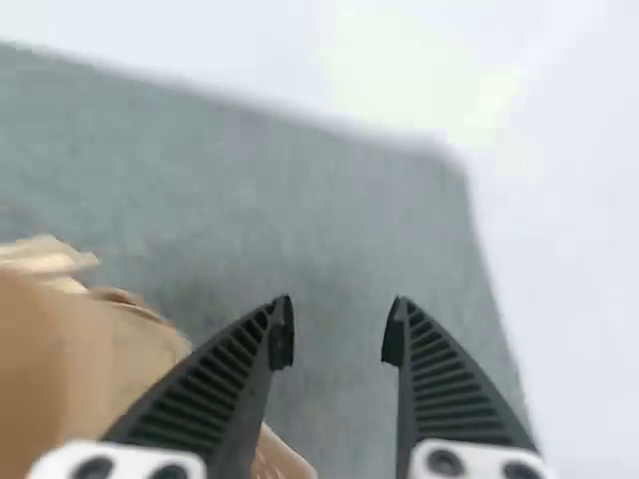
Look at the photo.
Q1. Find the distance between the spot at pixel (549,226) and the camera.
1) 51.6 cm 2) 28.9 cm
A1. 1) 51.6 cm

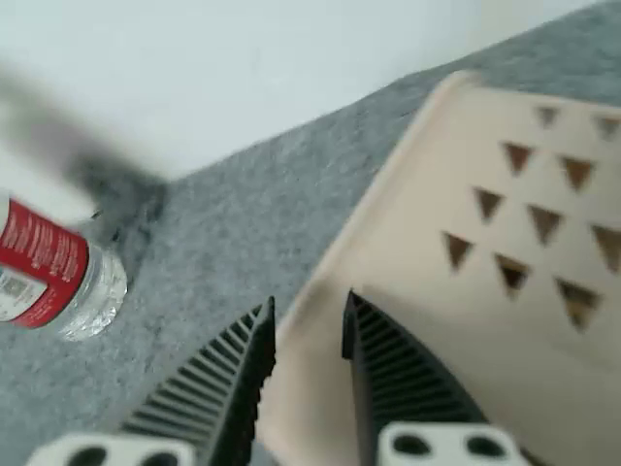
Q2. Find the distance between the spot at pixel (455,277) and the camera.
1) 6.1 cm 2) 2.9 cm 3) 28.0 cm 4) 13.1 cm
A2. 4) 13.1 cm

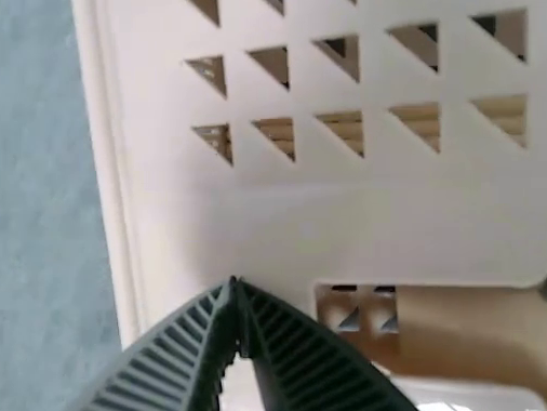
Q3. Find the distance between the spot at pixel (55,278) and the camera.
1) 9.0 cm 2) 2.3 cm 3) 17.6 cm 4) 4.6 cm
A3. 3) 17.6 cm

